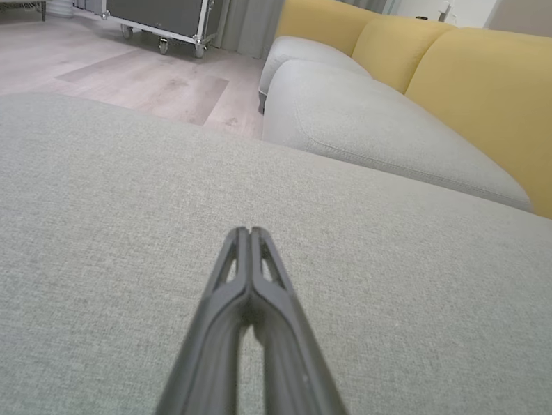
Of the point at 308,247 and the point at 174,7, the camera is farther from the point at 174,7.
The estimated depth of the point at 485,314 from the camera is 26 cm.
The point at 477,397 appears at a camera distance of 20 cm.
